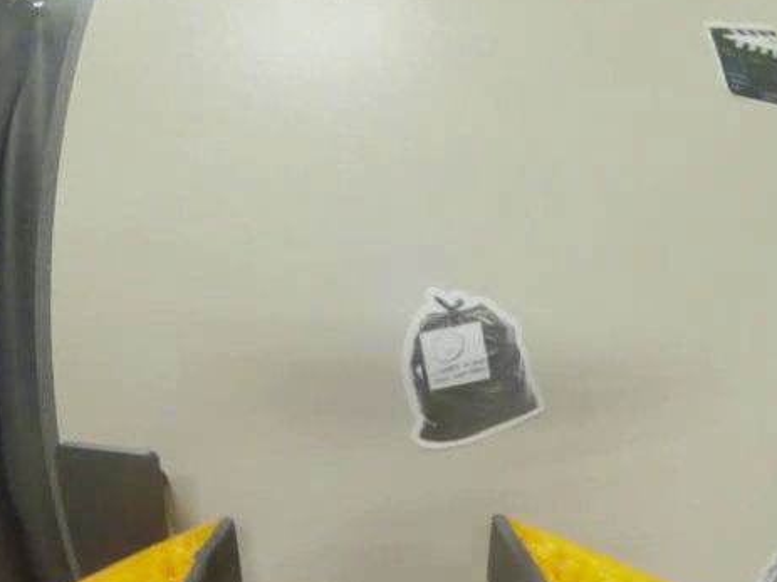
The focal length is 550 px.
Query: To switch this shot from landscape to portrait, suppose you rotate it a quarter turn to the right, clockwise. Would the small dark rectangular sticker at 747,44 then sit above or below the dark bag-shaped sticker at 472,388?
(A) above
(B) below
Result: (B) below
Query: From the camera's spot, on which side of the small dark rectangular sticker at 747,44 should I tell someone to look for the dark bag-shaped sticker at 472,388, left or right?
(A) right
(B) left
Result: (B) left
